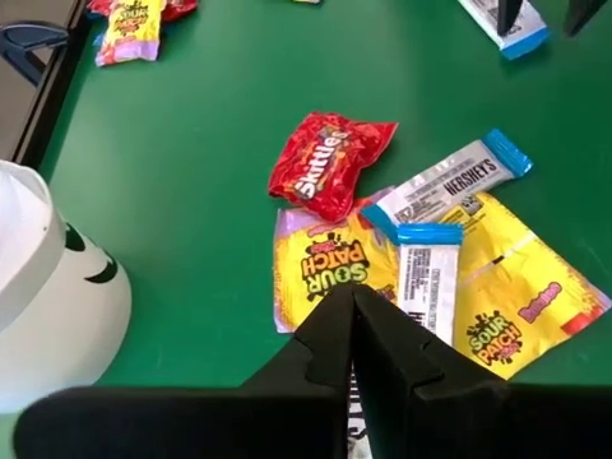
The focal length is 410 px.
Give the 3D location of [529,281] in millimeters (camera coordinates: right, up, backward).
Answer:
(106, -24, -192)

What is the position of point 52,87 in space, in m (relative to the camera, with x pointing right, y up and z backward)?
(-0.251, 0.141, -0.414)

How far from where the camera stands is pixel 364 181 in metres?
0.259

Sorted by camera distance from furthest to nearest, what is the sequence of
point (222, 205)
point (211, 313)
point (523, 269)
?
point (222, 205) > point (211, 313) > point (523, 269)

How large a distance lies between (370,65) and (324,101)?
0.044 m

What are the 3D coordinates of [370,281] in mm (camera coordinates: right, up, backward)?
(35, -28, -221)

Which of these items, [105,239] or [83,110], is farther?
[83,110]

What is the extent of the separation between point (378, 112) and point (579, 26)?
12.7cm

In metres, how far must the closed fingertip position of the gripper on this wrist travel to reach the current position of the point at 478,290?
0.113

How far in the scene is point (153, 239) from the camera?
295 millimetres

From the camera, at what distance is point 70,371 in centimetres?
23.3

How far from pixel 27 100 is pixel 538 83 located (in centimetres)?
266.1

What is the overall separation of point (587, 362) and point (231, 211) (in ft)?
0.713

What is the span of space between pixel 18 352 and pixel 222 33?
31.2cm

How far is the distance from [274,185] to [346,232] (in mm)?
66

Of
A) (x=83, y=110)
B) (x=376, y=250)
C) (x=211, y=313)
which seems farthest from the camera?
(x=83, y=110)

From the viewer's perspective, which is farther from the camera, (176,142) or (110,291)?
(176,142)

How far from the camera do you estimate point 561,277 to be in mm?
187

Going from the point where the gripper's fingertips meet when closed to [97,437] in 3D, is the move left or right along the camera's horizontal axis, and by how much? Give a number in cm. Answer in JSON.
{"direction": "left", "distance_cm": 3.1}

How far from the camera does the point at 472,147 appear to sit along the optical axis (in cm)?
23.5

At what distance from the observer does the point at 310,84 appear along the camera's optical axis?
0.317 m

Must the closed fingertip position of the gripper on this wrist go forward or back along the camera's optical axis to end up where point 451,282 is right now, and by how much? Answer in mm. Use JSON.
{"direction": "forward", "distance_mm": 86}

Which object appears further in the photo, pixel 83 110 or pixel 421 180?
pixel 83 110

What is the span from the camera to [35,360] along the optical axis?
21.0cm

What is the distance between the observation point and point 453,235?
0.671 feet

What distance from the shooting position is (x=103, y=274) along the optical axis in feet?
0.832

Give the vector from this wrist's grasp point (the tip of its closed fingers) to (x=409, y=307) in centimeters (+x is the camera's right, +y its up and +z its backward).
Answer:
(3.8, -1.8, -9.2)
